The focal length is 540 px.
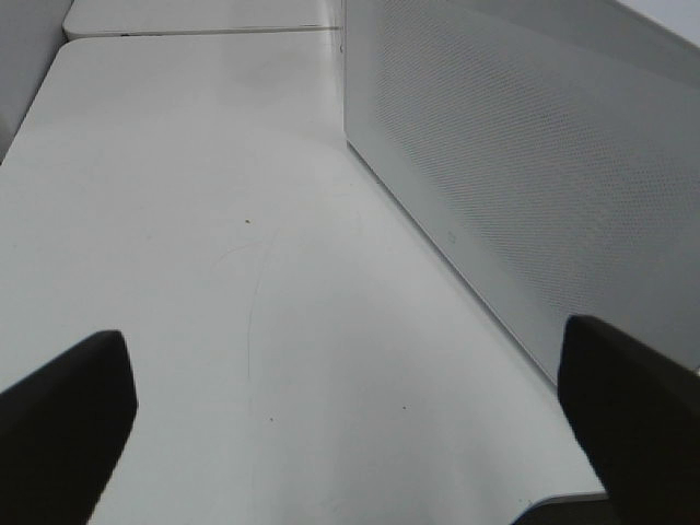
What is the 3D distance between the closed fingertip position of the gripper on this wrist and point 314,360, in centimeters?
28.7

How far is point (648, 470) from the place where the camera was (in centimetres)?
9.2

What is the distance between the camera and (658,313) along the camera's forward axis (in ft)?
0.876

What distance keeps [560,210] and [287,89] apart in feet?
1.329

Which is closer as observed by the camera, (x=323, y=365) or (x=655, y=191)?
(x=655, y=191)

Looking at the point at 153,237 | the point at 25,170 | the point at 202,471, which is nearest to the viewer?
the point at 202,471

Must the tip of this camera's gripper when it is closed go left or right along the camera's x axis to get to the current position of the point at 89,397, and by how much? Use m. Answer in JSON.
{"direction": "left", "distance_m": 0.048}

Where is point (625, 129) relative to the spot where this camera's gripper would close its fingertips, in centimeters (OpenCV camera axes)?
(12.5, -8.1, 12.5)

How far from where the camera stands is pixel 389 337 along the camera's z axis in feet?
1.353

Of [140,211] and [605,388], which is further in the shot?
[140,211]

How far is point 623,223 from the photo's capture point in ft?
0.871

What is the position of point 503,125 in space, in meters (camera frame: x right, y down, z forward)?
(0.092, -0.067, 0.319)

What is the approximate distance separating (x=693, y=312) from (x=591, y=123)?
0.099 meters

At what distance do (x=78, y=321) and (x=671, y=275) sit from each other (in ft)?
1.320

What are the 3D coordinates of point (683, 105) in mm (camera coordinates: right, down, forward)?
(133, -53, 216)

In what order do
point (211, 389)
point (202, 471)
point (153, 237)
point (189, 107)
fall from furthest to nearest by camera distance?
1. point (189, 107)
2. point (153, 237)
3. point (211, 389)
4. point (202, 471)

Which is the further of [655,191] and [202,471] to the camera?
[202,471]

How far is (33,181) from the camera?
528mm

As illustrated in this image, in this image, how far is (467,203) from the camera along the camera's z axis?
1.267ft

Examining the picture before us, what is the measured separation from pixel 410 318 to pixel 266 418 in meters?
0.132

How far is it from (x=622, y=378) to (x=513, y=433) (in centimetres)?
29.3

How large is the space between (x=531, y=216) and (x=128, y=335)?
306 mm

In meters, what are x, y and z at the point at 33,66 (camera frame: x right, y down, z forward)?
(-0.363, -0.199, 0.629)

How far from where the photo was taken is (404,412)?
37.4 cm

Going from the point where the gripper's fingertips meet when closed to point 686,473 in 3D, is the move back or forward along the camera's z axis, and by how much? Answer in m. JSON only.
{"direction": "back", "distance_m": 0.039}

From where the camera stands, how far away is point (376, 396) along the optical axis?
1.254ft

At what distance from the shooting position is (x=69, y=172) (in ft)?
1.758
